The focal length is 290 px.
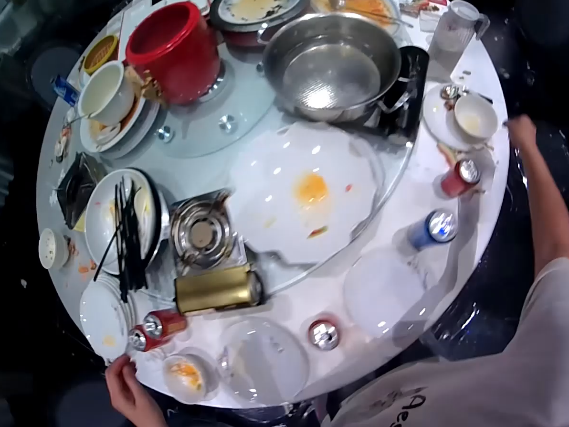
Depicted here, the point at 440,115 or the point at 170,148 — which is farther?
the point at 170,148

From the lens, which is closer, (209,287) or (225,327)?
(209,287)

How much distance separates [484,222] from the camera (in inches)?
22.97

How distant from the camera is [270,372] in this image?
0.602 metres

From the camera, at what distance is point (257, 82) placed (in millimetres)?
762

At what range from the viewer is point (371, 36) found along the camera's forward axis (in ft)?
1.754

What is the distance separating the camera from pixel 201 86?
2.521ft

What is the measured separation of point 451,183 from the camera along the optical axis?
1.990 ft

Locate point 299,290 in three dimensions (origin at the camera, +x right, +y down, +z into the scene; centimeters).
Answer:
(3.0, 17.3, 64.1)

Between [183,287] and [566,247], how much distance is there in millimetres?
684

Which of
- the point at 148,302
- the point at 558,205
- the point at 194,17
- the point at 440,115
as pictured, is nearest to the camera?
the point at 558,205

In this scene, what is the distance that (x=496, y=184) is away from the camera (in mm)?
588

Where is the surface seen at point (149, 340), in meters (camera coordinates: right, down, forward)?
(-0.324, 0.284, 0.576)

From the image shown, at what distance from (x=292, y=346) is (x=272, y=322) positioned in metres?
0.070

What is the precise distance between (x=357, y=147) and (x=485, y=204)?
0.360 metres

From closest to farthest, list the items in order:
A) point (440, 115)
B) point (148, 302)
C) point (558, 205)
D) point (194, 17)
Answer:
point (558, 205), point (194, 17), point (440, 115), point (148, 302)

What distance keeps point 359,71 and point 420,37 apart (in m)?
0.367

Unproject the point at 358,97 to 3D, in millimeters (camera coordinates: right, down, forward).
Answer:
(157, -258, 601)

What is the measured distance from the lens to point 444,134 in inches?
25.09

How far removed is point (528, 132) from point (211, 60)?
0.761m

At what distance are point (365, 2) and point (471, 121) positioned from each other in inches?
20.55

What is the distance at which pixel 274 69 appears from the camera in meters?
0.582

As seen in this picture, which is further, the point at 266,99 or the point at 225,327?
the point at 266,99
